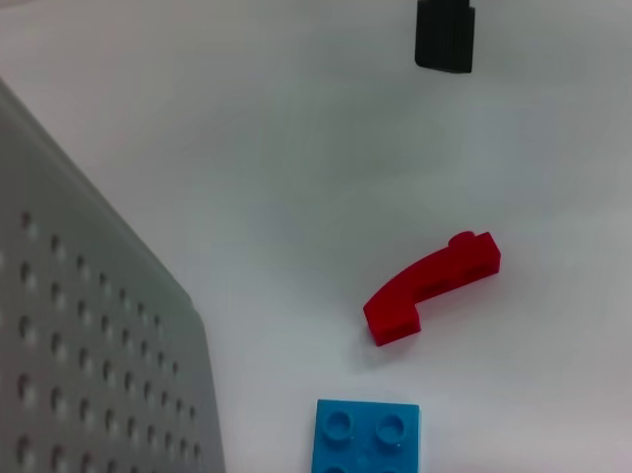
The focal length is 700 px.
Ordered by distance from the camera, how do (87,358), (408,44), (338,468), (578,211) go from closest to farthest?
(87,358) < (338,468) < (578,211) < (408,44)

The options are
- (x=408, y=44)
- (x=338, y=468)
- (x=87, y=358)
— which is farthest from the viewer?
(x=408, y=44)

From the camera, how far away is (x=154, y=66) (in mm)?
297

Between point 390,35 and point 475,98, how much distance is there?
0.151 ft

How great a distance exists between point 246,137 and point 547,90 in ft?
0.374

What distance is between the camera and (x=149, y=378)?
16.6cm

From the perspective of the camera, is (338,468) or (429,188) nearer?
(338,468)

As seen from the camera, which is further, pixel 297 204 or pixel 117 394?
pixel 297 204

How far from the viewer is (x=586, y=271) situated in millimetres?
227

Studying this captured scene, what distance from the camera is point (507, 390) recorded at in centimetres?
21.6

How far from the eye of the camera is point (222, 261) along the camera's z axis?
9.94 inches

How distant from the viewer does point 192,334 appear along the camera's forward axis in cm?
20.9

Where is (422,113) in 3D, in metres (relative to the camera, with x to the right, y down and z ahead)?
(0.040, -0.047, 0.263)

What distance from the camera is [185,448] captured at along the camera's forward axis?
17.8 centimetres

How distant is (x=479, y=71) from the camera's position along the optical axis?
266mm

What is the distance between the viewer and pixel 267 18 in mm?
296

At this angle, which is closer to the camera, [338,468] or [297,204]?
[338,468]

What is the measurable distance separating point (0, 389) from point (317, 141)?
17.8cm

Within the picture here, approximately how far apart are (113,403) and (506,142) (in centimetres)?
16.8

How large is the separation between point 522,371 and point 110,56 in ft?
0.694

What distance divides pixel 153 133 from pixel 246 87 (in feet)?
0.137

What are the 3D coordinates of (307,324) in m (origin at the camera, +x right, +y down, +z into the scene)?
(-0.003, 0.030, 0.237)

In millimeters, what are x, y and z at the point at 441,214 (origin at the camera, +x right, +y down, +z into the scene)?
(44, -8, 244)
